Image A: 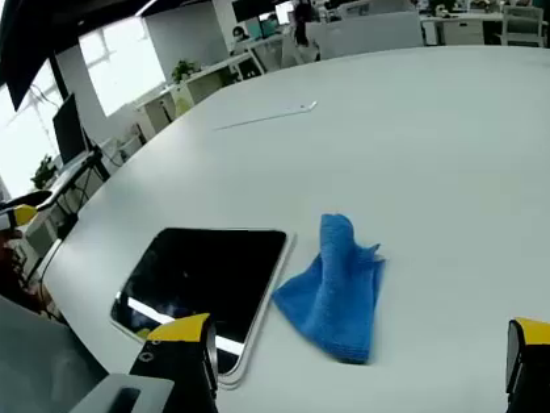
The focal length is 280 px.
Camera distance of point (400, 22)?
Roughly 858mm.
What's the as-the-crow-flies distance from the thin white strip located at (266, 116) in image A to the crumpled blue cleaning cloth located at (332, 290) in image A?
Straight line: 536mm.
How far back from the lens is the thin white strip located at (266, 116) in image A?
Around 648mm.
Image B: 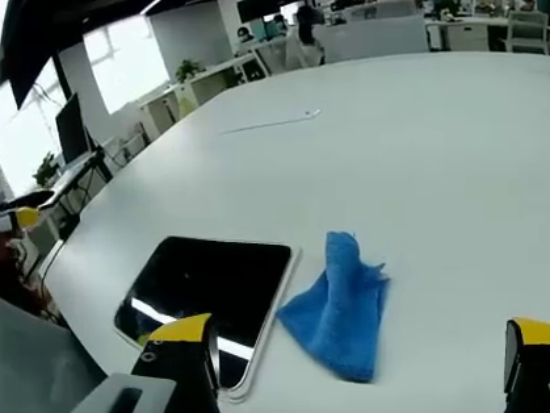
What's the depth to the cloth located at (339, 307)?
Its depth is about 194mm.
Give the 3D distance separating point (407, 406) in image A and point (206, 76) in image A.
~4411mm
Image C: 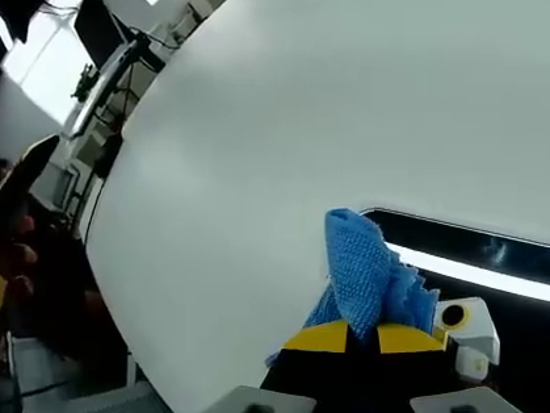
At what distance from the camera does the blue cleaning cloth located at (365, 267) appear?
I'd estimate 102mm.
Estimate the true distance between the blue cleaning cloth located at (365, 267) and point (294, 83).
Close to 201mm.
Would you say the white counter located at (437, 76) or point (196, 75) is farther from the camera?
I think point (196, 75).
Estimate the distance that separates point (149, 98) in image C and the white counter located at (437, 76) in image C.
Around 591mm.
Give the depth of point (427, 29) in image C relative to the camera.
184mm from the camera.
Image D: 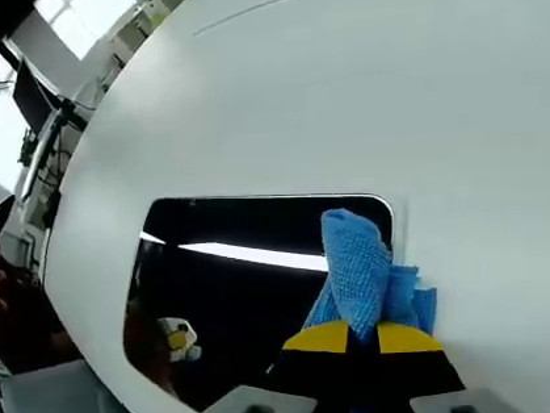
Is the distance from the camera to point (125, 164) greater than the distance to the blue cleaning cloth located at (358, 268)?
yes
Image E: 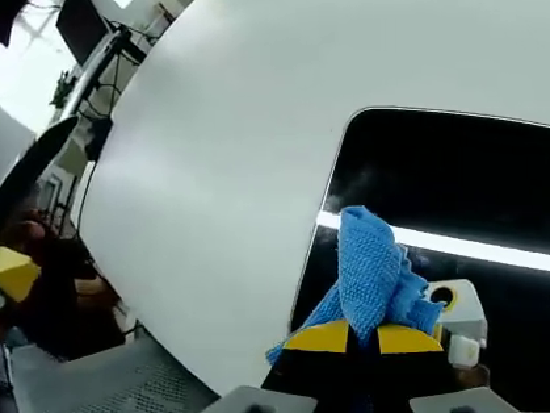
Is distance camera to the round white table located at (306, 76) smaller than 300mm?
yes
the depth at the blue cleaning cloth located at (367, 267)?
Around 102mm.
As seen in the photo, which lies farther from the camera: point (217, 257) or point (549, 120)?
That would be point (217, 257).
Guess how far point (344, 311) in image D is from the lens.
About 99mm.
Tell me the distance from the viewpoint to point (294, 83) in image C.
Its depth is about 244mm.
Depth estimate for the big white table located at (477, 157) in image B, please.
285mm, roughly.
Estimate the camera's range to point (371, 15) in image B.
That's 1300mm.
